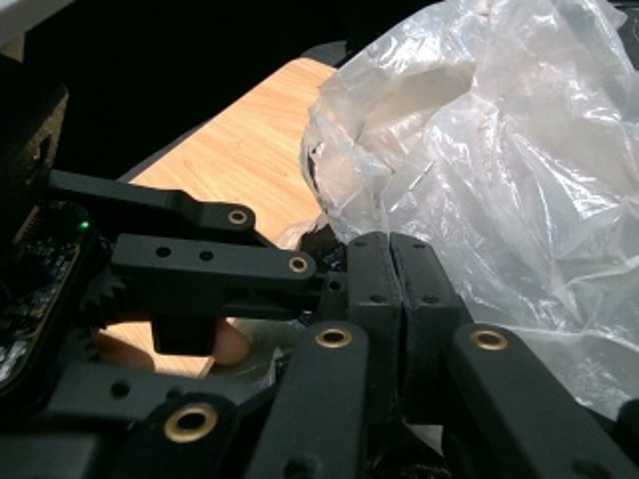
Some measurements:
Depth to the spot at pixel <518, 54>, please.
14.6 cm
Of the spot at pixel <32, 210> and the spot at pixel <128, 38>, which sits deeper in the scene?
The spot at pixel <128, 38>
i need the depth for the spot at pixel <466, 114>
12.3 cm
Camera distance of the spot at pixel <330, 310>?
9.1 cm
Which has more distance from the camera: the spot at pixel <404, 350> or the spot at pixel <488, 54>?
The spot at pixel <488, 54>
